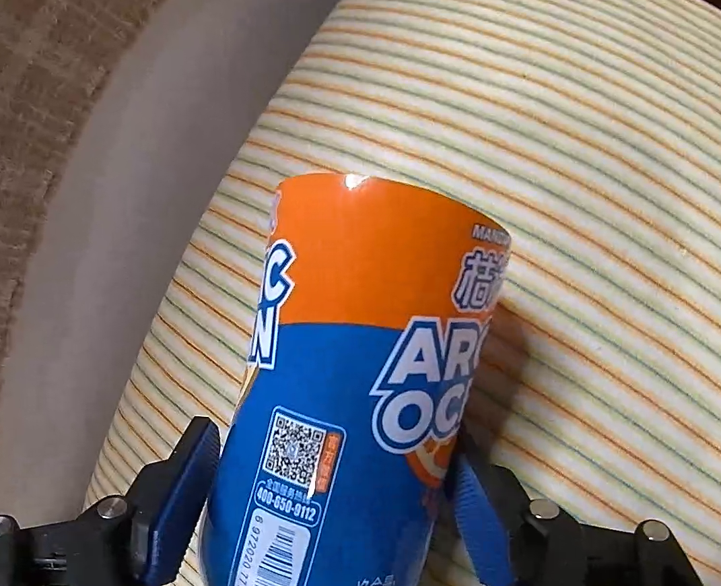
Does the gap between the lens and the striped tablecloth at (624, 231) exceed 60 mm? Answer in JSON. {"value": true}
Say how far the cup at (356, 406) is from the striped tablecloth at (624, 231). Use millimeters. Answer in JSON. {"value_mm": 110}
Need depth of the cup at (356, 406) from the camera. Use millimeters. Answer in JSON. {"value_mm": 77}
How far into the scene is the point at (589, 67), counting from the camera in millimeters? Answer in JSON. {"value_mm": 132}
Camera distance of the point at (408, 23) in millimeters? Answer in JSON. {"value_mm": 163}
